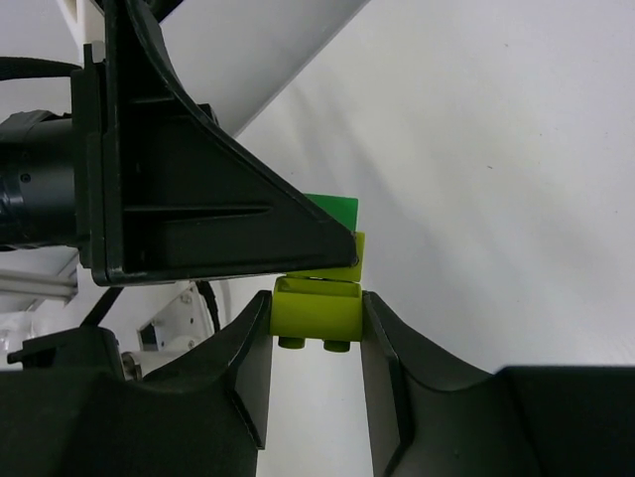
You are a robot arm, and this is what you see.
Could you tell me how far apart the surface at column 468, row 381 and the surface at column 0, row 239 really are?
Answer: 7.7 inches
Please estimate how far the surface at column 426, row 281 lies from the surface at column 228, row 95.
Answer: 16.0 inches
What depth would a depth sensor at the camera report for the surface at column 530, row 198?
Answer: 11.0 inches
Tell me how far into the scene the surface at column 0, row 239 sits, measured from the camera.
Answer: 6.6 inches
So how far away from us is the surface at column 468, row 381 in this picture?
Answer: 2.6 inches
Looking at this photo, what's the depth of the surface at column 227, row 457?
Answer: 2.8 inches
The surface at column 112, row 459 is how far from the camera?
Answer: 1.5 inches
